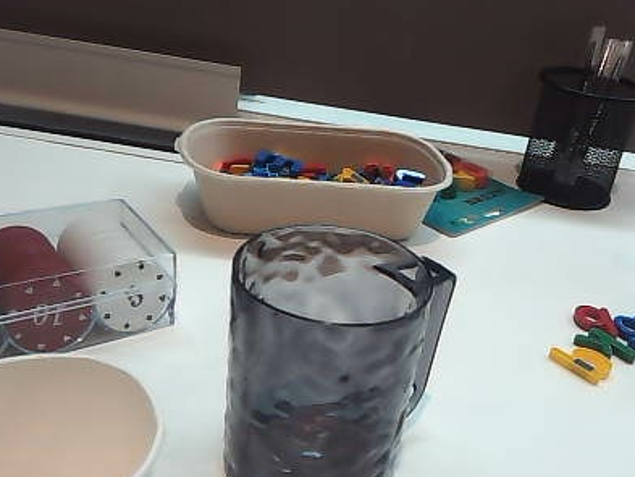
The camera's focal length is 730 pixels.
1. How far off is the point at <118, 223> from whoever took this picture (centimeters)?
40.9 centimeters.
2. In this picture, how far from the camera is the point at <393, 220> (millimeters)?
503 millimeters.
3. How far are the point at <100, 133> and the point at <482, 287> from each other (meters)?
0.354 meters.
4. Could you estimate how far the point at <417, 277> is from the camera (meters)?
0.299 meters.
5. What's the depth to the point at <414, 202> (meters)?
0.495 meters.
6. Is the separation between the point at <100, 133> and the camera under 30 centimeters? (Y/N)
N.
